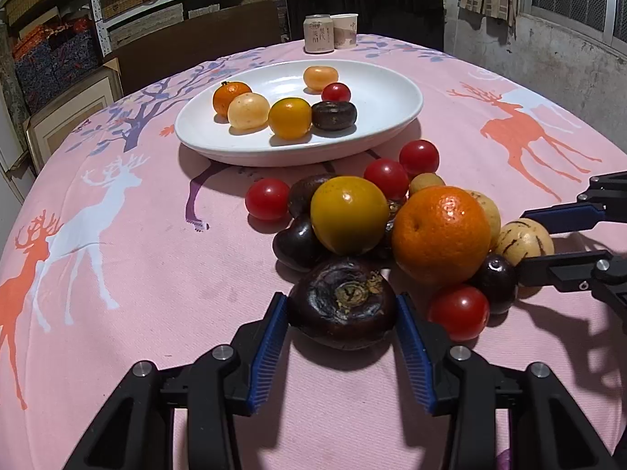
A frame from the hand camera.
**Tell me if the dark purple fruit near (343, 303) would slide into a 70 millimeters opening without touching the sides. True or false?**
True.

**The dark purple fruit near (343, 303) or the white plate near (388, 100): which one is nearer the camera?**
The dark purple fruit.

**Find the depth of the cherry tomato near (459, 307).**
Roughly 111 millimeters.

